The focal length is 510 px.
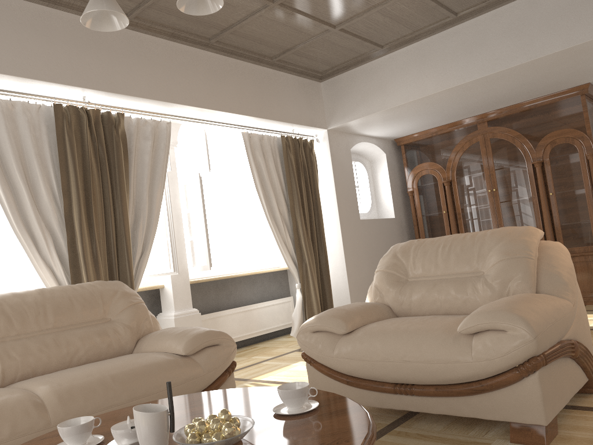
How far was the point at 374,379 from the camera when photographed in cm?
255

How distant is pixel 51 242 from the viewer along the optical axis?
3.55 m

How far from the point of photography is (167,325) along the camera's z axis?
464 cm

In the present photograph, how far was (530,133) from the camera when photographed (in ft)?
19.0

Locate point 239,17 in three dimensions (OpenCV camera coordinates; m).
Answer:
(-0.47, -1.69, 4.23)

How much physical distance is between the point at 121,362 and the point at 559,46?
13.5 ft

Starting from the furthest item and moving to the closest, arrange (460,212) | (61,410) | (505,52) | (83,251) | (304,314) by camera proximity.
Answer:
1. (460,212)
2. (304,314)
3. (505,52)
4. (83,251)
5. (61,410)

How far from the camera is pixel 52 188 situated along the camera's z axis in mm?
3634

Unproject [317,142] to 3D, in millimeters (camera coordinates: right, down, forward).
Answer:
(240, -935, 5989)

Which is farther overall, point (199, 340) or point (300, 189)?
point (300, 189)

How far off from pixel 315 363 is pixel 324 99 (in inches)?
149

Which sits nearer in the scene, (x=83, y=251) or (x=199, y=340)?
(x=199, y=340)

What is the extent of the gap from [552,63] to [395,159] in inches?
103

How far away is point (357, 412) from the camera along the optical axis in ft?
5.03

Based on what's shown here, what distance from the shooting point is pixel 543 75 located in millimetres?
4895

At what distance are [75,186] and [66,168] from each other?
6.0 inches

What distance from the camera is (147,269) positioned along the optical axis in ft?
15.3

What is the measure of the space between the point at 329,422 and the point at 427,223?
5459mm

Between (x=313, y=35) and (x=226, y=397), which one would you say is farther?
(x=313, y=35)

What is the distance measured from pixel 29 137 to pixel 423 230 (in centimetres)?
476

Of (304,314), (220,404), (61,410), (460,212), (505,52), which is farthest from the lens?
(460,212)

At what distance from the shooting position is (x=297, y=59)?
528 centimetres

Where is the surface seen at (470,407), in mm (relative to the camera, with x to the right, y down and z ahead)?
(765, 811, 2258)
